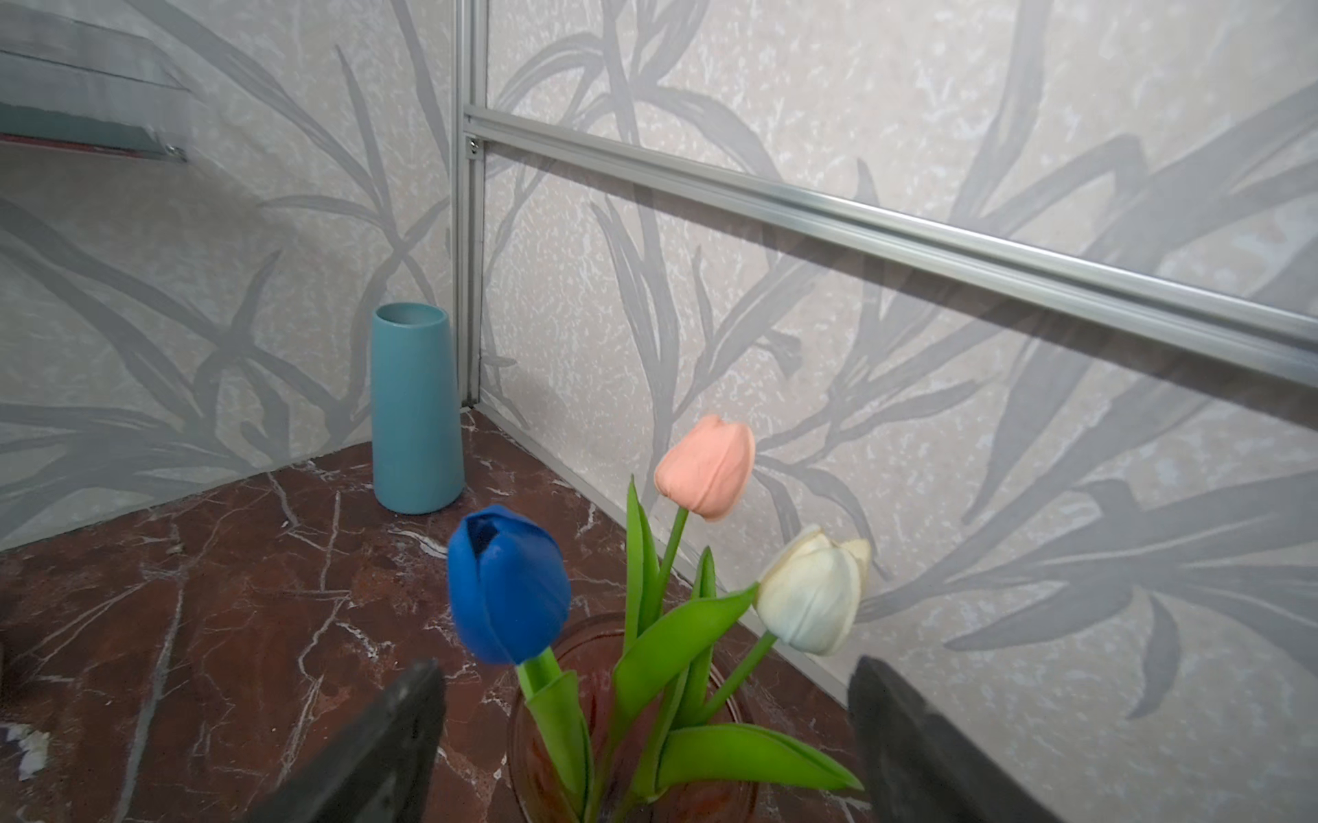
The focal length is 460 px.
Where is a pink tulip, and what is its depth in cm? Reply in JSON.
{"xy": [706, 467], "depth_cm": 19.2}
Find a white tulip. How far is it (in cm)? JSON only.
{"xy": [812, 592], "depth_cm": 16.1}
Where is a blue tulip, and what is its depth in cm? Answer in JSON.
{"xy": [510, 583], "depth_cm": 12.5}
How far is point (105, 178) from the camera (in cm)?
42.9
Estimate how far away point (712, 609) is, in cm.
17.8
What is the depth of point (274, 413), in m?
0.614
